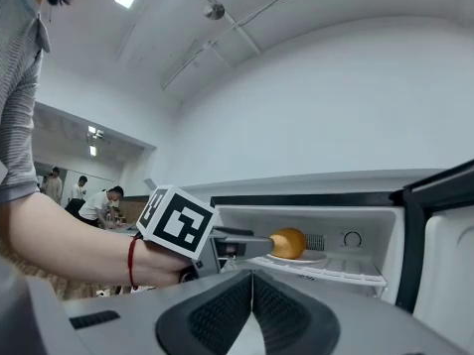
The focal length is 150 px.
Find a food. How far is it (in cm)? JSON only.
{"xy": [289, 242], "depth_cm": 29.6}
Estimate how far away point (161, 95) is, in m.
2.463
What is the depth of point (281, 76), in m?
1.244
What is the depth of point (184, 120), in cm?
242.5
